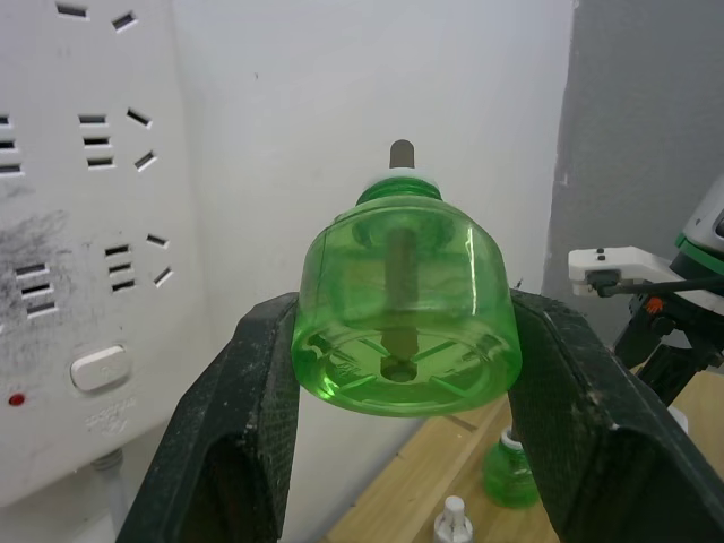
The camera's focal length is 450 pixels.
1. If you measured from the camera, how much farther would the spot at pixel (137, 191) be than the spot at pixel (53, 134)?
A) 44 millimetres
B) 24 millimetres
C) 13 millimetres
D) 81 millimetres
B
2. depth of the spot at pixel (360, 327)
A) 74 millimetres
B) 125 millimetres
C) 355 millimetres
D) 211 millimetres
A
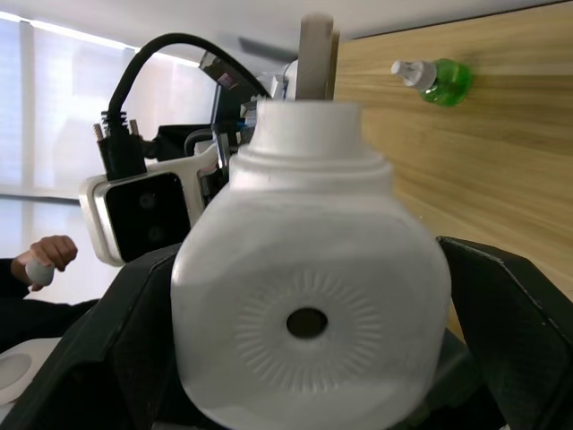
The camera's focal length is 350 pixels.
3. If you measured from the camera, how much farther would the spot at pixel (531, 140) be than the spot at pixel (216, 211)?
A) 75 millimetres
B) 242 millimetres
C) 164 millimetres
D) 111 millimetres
B
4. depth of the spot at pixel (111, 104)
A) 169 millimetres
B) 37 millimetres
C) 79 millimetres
A
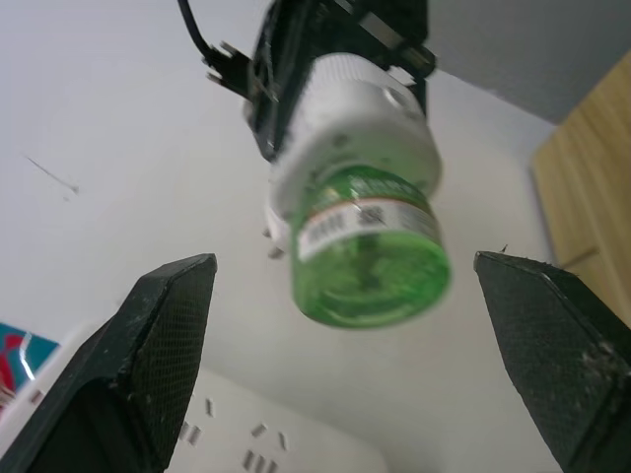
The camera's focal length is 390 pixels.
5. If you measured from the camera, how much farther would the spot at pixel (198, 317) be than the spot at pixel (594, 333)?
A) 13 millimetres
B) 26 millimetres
B
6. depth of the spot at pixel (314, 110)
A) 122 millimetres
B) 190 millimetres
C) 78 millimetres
A
